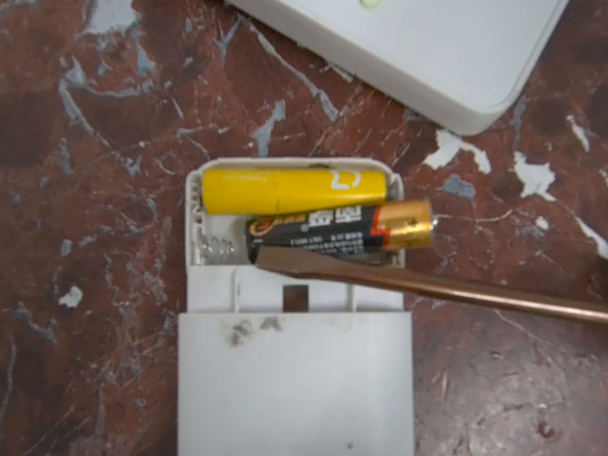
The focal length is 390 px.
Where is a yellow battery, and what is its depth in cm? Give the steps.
Pixel: (241, 191)
Opposite edges: (202, 192), (386, 190)
Span in pixels = √((386 - 202)² + (192 - 190)²) = 184 px
Physical span ≈ 4.4 cm
Depth = focal length · physical span / span in pixels = 390 · 4.4 / 184 = 9.3 cm
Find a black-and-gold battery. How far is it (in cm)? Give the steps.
Pixel: (357, 230)
Opposite edges: (246, 242), (433, 221)
Span in pixels = √((433 - 246)² + (242 - 221)²) = 188 px
Physical span ≈ 4.3 cm
Depth = focal length · physical span / span in pixels = 390 · 4.3 / 188 = 8.9 cm
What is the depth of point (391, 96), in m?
0.11
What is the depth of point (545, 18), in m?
0.09
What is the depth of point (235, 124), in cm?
10.7
